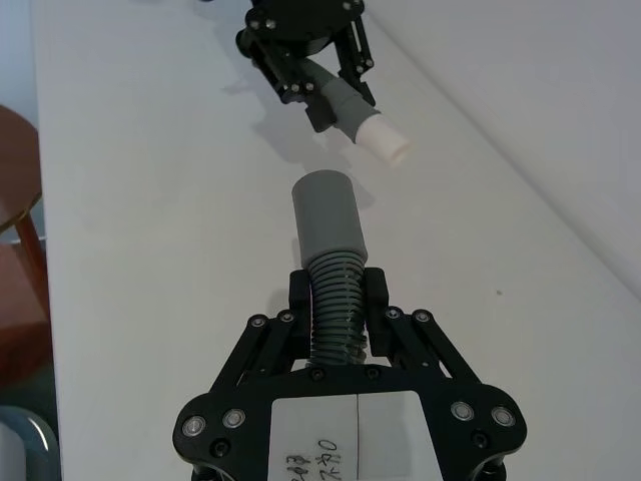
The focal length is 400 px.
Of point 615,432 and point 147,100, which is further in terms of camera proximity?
point 147,100

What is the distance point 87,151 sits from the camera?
14.33 inches

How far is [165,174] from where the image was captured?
1.181ft

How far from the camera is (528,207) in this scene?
408 millimetres

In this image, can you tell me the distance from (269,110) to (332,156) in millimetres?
90

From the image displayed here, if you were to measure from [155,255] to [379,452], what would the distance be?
0.265m

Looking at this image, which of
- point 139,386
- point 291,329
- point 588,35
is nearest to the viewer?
point 291,329

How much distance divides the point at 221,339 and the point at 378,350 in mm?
158

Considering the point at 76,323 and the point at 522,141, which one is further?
the point at 522,141

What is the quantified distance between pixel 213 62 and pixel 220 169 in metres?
0.178

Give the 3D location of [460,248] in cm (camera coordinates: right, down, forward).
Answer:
(13.6, 0.7, 37.6)

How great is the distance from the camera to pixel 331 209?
177mm

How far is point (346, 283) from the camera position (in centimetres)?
16.5

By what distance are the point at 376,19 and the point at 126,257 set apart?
54.9 cm

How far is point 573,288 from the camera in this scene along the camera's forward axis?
1.166 ft

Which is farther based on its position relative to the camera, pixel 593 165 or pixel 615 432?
pixel 593 165

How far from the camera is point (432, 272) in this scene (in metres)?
0.358

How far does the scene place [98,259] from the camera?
12.02 inches

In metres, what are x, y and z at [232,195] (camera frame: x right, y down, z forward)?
(-0.077, -0.040, 0.355)

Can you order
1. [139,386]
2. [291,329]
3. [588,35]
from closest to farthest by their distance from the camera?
[291,329], [139,386], [588,35]

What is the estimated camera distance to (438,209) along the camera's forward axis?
0.404 meters

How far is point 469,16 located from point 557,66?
12.9cm

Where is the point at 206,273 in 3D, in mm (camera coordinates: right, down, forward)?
(-87, 25, 309)
